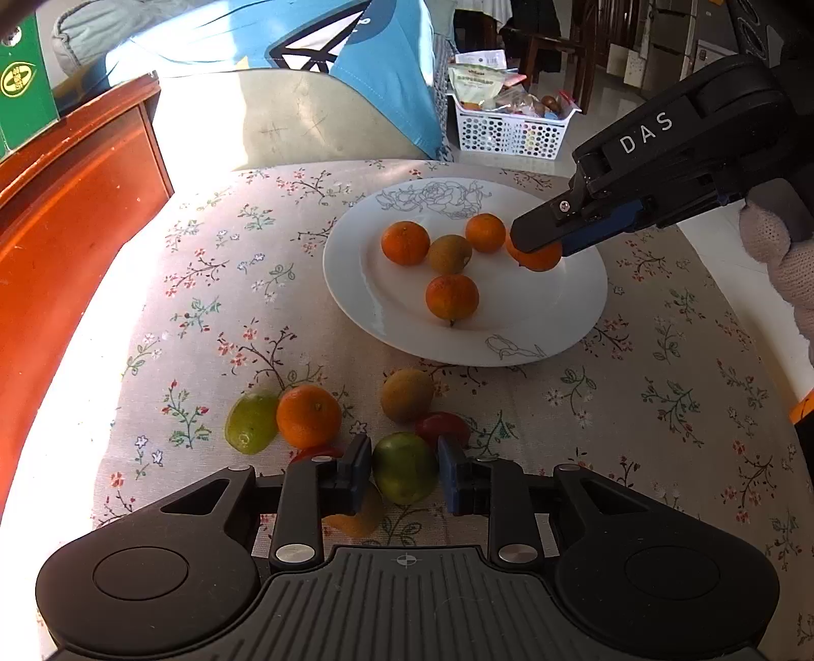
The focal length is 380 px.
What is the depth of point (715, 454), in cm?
16.9
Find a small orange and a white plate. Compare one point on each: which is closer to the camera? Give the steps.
Small orange: pixel (309, 416), depth: about 17.1 cm
White plate: pixel (529, 318), depth: about 22.9 cm
Comparison: 17.1 < 22.9
Closer to the camera: small orange
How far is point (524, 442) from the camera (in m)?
0.185
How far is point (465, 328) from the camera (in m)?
0.224
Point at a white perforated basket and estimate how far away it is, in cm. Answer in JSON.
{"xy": [482, 131], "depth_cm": 107.1}
